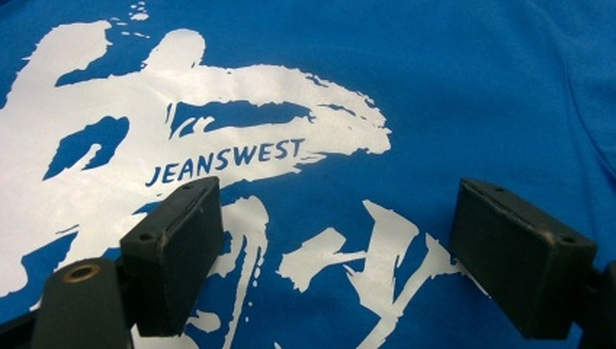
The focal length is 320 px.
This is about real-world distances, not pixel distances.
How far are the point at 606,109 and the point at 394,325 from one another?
109 millimetres

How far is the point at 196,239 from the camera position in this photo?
0.072m

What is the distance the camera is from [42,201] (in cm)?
9.1

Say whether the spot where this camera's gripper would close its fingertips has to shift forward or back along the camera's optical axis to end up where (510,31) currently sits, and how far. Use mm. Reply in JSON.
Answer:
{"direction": "forward", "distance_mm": 26}

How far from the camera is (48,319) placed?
0.155 ft

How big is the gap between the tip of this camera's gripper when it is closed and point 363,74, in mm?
44

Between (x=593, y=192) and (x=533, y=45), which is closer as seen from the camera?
(x=593, y=192)

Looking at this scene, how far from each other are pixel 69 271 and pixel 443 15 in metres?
0.176

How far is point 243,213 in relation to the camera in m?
0.092

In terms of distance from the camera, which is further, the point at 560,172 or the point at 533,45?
the point at 533,45

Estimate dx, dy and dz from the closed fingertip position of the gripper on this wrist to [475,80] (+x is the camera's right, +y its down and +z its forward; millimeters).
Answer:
(53, -41, 3)

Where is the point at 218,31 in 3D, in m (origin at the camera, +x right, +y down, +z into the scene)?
(-0.037, -0.060, 0.132)

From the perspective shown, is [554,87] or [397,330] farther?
[554,87]

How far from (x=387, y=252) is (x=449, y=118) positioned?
51 mm

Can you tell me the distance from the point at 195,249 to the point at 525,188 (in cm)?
9.7

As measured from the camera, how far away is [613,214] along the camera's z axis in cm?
9.4

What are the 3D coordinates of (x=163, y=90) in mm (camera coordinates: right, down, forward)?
(-51, -29, 111)

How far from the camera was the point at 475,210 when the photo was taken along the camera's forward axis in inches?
3.10

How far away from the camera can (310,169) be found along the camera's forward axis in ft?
0.315

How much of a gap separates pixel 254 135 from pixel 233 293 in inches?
1.84

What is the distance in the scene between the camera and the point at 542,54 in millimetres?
128

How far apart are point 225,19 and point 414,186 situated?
11.4 cm

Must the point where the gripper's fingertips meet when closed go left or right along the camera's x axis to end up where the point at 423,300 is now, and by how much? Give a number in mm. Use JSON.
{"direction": "right", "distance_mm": 22}

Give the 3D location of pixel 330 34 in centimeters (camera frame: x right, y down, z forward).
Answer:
(1.0, -6.0, 13.6)

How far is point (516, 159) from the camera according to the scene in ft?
0.331
